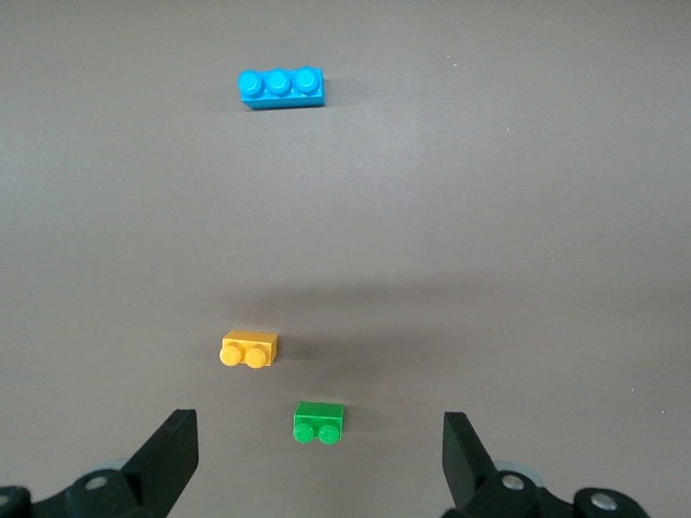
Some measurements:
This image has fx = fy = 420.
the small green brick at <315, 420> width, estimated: 2.4 inches
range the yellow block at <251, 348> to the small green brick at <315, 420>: 4.9 inches
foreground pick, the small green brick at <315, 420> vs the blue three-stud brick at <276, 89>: the blue three-stud brick
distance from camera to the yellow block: 20.3 inches
